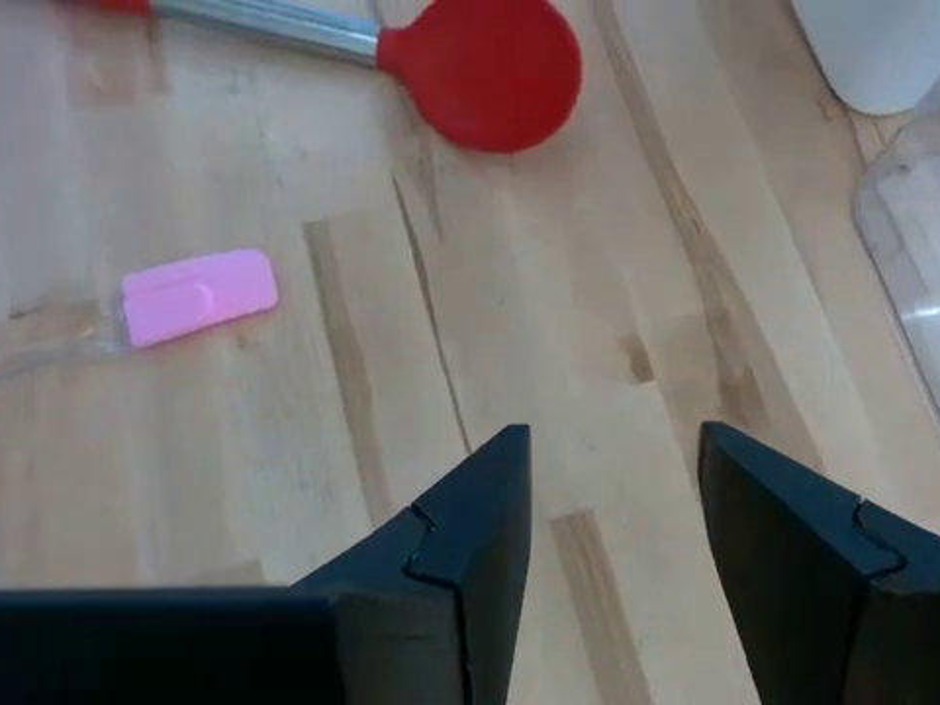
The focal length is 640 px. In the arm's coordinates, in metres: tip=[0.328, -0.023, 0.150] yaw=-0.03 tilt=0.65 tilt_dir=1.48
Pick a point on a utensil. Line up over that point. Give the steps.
Utensil: at (484, 59)
Where the gripper would land: (573, 507)
Offset right in the image ≈ -0.042 m
Offset up in the image ≈ 0.187 m
Image right, in the arm's axes = (cos(yaw), sin(yaw)) = (cos(-0.03), sin(-0.03)) = (1.000, -0.030)
Image up, in the arm's axes = (-sin(yaw), cos(yaw)) = (0.030, 1.000)
Move = offset right × image right + offset up × image up = -0.042 × (1.000, -0.030) + 0.187 × (0.030, 1.000) = (-0.036, 0.188) m
New position = tip + move = (0.328, -0.023) + (-0.036, 0.188) = (0.292, 0.165) m
Length of the move = √((-0.036)² + 0.188²) = 0.191 m
Lined up already (within 0.02 m)? 0.191 ≥ 0.02, so no
